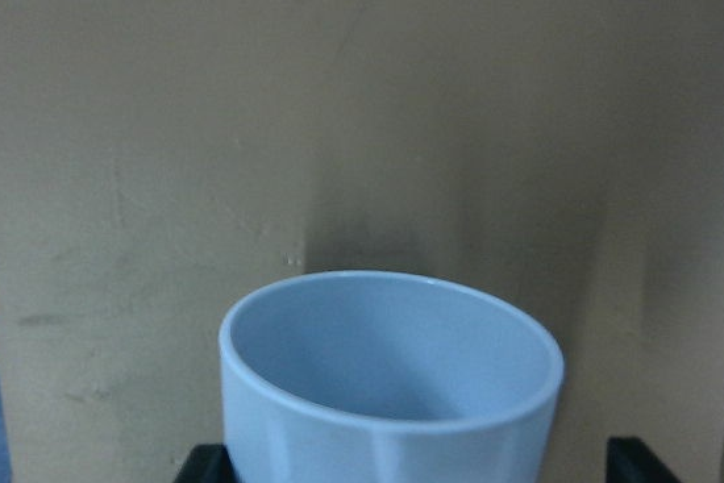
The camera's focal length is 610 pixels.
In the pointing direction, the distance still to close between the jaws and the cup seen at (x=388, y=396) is 0.018 m.
